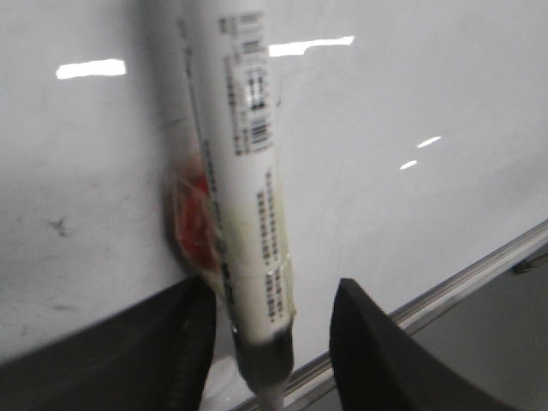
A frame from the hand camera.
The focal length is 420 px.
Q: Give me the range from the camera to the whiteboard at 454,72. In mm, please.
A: 155
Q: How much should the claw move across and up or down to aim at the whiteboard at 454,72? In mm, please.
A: right by 67; up by 57
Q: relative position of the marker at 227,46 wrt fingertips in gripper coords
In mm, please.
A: left by 8; up by 69; back by 22
